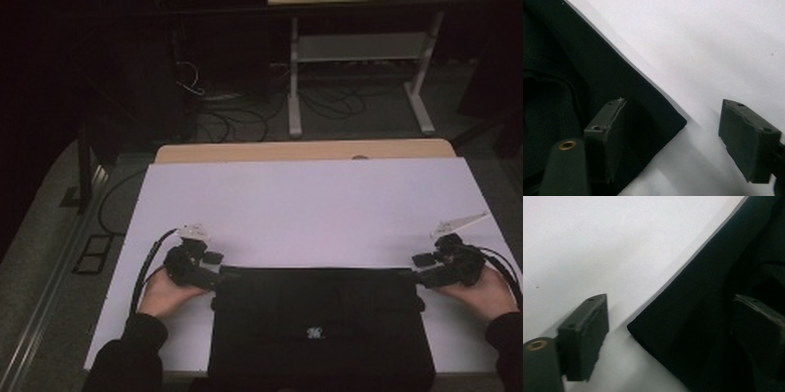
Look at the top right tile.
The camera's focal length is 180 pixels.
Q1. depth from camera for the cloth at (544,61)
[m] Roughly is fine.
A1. 0.12 m.

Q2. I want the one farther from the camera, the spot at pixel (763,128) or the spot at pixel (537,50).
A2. The spot at pixel (537,50).

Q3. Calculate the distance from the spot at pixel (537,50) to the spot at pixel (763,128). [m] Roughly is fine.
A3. 0.15 m.

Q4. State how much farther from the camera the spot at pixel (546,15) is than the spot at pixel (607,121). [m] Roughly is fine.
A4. 0.09 m.

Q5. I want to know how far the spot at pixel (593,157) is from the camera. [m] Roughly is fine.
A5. 0.07 m.

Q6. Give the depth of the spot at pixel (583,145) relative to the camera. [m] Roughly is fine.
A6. 0.06 m.

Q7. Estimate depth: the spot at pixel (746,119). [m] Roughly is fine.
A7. 0.07 m.

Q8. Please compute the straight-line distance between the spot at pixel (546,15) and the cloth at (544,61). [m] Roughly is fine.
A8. 0.07 m.

